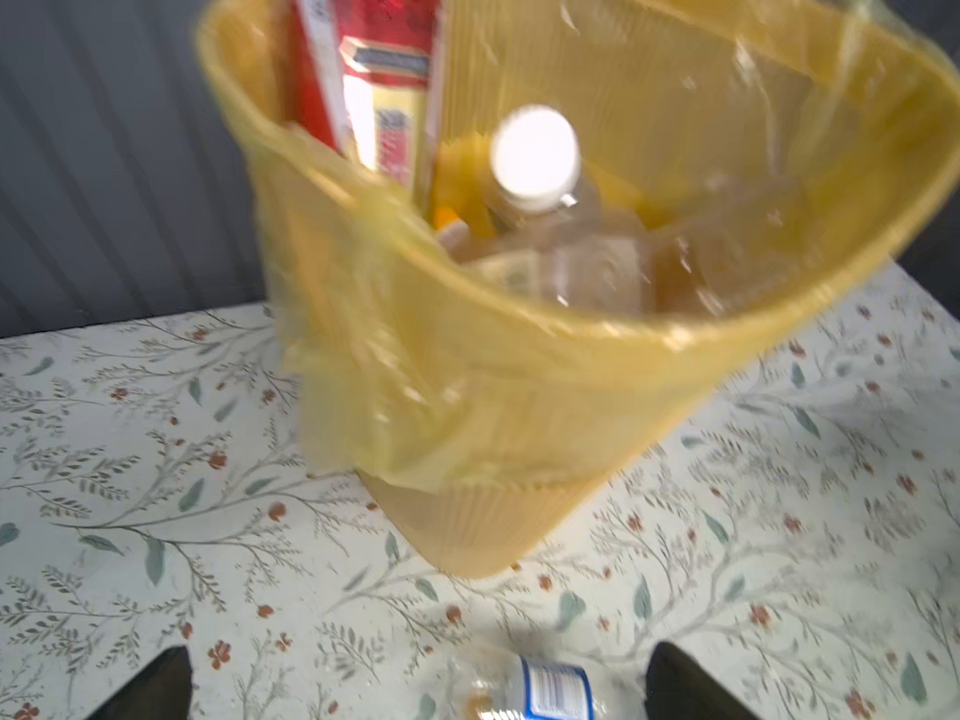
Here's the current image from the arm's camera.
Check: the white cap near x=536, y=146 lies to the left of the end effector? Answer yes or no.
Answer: no
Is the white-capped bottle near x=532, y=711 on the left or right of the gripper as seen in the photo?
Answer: right
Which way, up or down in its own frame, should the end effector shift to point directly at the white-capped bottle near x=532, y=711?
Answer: down
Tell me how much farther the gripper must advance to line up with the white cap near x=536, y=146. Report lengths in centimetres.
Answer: 18.0
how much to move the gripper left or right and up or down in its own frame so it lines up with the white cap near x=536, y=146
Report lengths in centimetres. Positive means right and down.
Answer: (5.9, -9.5)
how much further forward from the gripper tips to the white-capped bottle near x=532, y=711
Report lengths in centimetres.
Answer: 10.5
